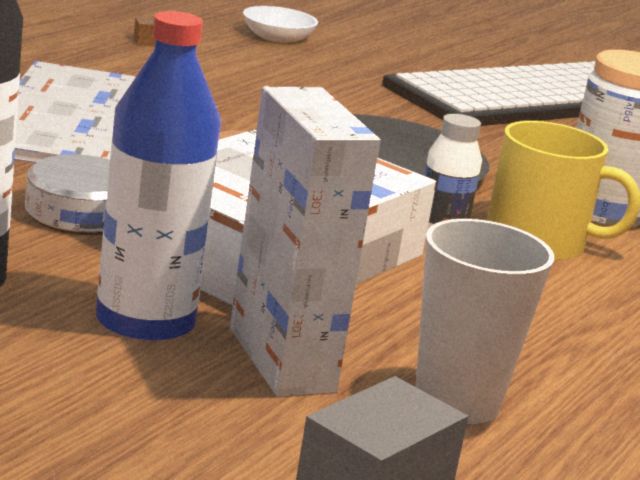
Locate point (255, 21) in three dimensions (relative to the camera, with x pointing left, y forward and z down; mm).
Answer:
(72, 1629, -245)

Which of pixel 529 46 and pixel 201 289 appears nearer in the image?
pixel 201 289

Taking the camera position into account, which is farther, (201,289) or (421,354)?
(201,289)

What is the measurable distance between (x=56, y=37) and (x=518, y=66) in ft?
1.69

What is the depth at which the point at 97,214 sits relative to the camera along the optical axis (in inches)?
42.90

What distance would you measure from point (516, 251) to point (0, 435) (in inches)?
13.44

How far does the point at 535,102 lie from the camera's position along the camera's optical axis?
1.52 m

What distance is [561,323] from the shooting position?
1.08 metres

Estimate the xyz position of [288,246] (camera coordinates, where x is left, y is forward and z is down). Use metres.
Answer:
(0.019, 0.891, 0.004)

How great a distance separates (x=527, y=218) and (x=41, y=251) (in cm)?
38.9

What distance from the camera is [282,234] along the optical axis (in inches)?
35.41

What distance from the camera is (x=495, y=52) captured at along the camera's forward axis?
1750 mm

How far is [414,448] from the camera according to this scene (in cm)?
76.9

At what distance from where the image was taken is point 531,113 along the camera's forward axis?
4.960ft

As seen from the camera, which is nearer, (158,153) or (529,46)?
(158,153)

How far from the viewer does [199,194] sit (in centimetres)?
93.3

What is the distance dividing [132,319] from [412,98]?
63.3 cm
